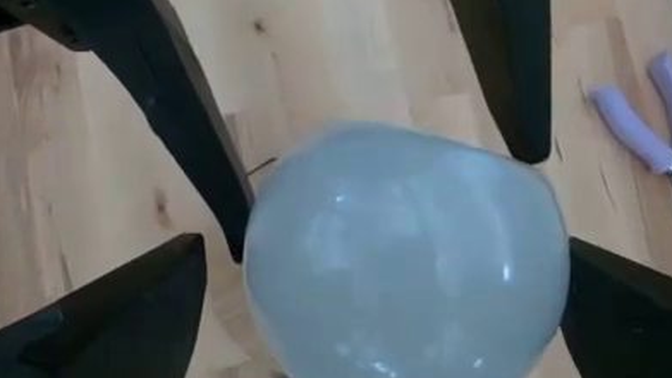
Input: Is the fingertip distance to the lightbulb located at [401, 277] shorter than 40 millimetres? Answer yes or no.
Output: Yes
